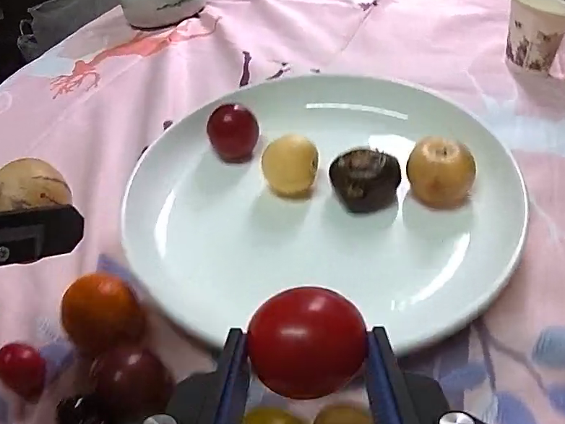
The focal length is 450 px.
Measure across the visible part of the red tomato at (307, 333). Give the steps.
Actual size ~ 3.1 cm
Endpoints: (307, 286), (307, 399)
Apparent size = 399 - 286 = 113 px
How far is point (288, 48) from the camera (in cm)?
47.8
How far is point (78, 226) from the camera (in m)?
0.15
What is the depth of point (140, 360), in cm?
19.3
